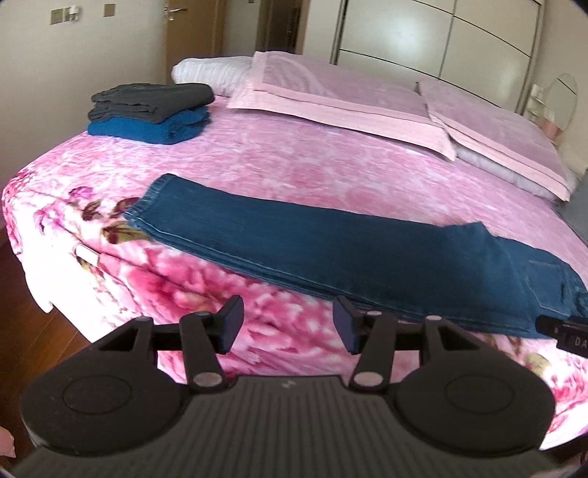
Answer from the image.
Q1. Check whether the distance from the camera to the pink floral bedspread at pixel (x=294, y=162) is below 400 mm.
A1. nope

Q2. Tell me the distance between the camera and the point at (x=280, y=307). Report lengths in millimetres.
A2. 298 mm

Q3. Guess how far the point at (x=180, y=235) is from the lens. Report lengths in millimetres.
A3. 334 mm

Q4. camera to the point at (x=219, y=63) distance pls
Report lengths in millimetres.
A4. 833 mm

